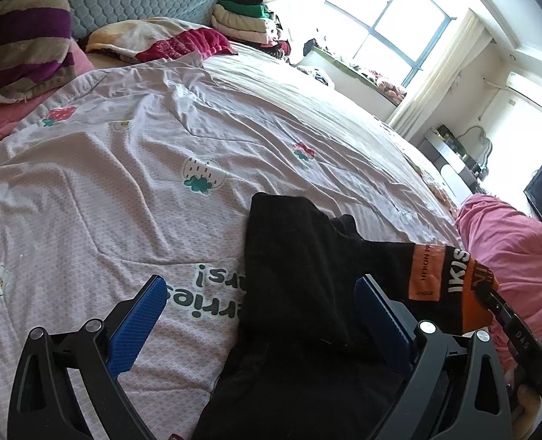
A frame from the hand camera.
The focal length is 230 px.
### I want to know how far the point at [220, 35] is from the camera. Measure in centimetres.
75.2 cm

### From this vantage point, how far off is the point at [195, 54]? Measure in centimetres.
45.7 cm

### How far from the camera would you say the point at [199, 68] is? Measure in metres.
0.465 m

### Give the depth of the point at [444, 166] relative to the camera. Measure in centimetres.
208.7 cm

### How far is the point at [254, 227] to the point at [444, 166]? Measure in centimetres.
279.8 cm

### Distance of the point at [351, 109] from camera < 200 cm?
yes

